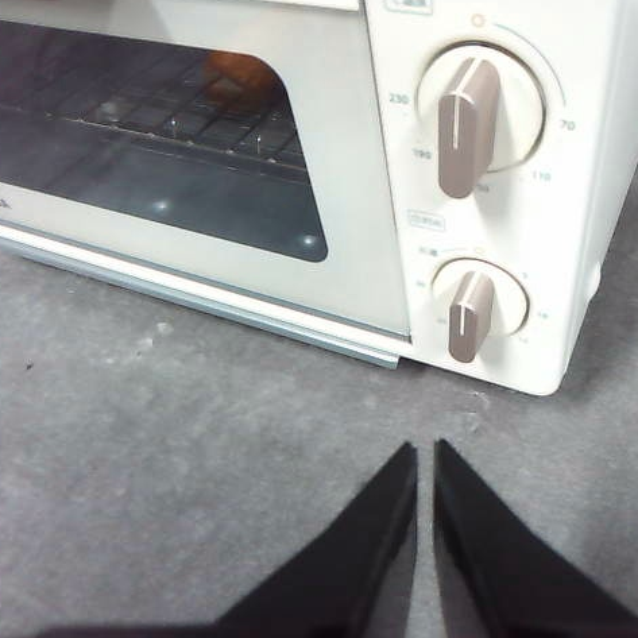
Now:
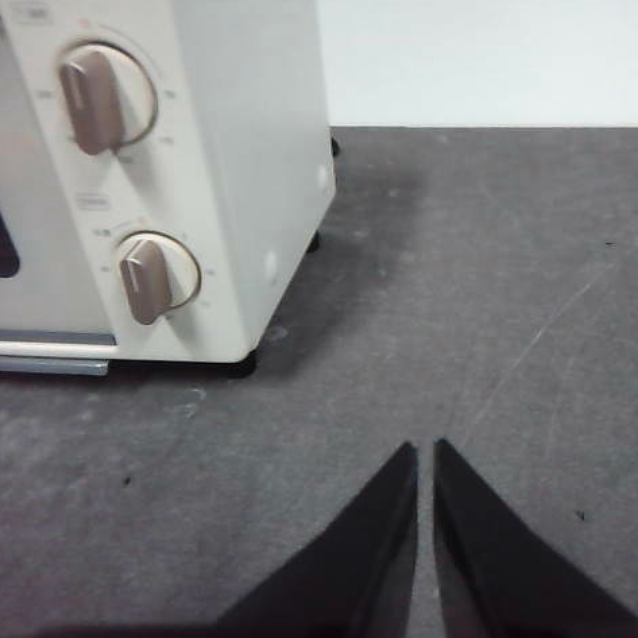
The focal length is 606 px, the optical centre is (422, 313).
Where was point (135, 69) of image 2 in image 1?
[528, 84]
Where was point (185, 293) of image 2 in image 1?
[506, 327]
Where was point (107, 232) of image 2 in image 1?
[434, 252]
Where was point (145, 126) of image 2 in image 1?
[519, 156]
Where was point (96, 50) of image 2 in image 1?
[484, 57]
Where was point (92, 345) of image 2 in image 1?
[385, 338]
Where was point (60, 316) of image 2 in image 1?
[357, 306]
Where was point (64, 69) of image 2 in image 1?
[448, 97]
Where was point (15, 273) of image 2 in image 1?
[322, 259]
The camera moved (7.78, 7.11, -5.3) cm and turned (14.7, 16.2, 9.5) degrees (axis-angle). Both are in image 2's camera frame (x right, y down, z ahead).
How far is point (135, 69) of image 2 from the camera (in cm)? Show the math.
Match in image 1: (528, 84)
Lens distortion: small
Corrected for the turn = (528, 84) rotated by (-14.7, -16.2, -9.5) degrees = (330, 250)
Shift in x = 330 - 135 = 195 px
Pixels from centre = 330 - 422 = -92 px
Depth = (focal length × move right - pixels from centre × move ahead) / shift = (606 × 7.78 - (-92) × (-5.3)) / 195 = (4714.68 - 487.6) / 195 = 4227.08 / 195 = 21.7 cm
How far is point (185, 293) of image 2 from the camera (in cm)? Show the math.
Match in image 1: (506, 327)
Lens distortion: small
Corrected for the turn = (506, 327) rotated by (-14.7, -16.2, -9.5) degrees = (348, 487)
Shift in y = 487 - 293 = 194 px
Pixels from centre = 487 - 313 = 174 px
Depth = (focal length × move down - pixels from centre × move ahead) / shift = (606 × 7.11 - 174 × (-5.3)) / 194 = (4308.66 - (-922.2)) / 194 = 5230.86 / 194 = 27.0 cm
